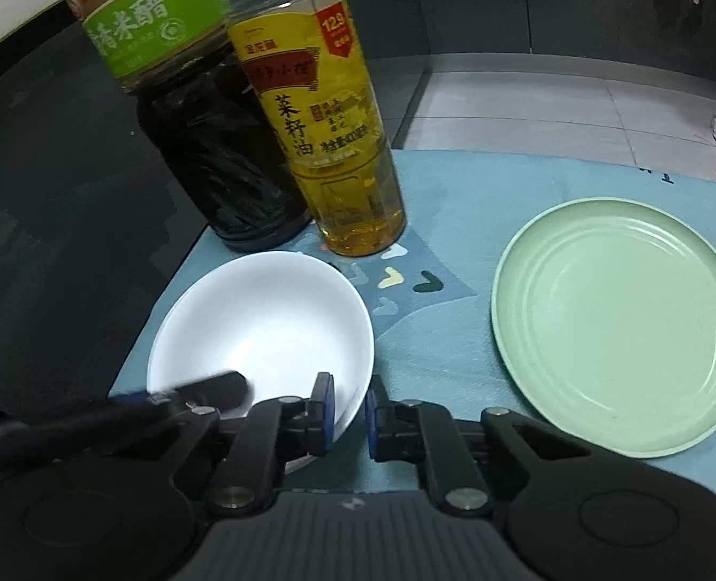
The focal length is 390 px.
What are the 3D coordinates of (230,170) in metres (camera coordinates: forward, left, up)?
(0.211, 0.072, 0.068)

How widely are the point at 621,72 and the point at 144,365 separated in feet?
5.433

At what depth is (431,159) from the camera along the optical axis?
27.2 cm

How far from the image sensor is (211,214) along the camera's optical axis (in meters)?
0.243

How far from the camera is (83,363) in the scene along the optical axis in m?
0.314

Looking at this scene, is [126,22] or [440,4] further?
[440,4]

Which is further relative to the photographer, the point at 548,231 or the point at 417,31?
the point at 417,31

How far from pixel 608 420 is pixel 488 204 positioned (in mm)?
145

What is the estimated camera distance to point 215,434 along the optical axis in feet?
0.275

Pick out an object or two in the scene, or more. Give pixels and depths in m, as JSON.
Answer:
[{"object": "green plate", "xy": [619, 317], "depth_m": 0.166}]

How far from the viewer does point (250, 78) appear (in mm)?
155

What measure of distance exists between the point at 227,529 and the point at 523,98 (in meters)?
1.453

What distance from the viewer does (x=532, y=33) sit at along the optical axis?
43.85 inches

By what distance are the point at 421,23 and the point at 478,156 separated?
4.216ft

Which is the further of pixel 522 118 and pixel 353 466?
pixel 522 118

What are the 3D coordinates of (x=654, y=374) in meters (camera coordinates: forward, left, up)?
(0.144, -0.138, -0.039)

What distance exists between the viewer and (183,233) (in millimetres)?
429

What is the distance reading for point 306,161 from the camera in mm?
184
